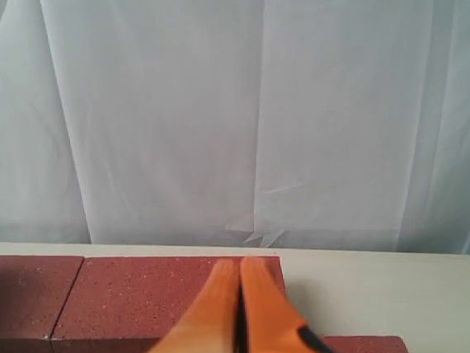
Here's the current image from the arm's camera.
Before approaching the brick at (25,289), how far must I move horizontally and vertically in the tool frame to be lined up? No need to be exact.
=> left: 232 mm, down: 192 mm
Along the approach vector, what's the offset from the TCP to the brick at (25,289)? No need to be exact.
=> 276 mm
